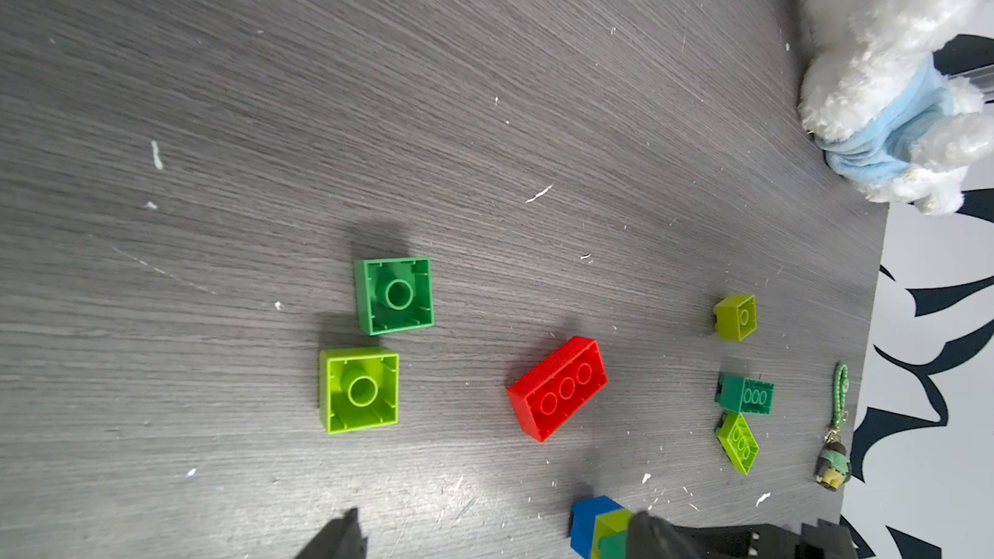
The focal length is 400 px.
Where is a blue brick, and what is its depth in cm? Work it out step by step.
Position in the image: (593, 506)
Opposite edges: (572, 548), (604, 496)
Size in pixels = sqrt((604 - 572)^2 + (548 - 496)^2) = 61 px
Actual size ≈ 4.1 cm
Depth = focal length * actual size / size in pixels = 400 * 4.1 / 61 = 26.9 cm
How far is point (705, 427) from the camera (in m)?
0.379
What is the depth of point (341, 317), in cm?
19.4
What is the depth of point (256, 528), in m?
0.182
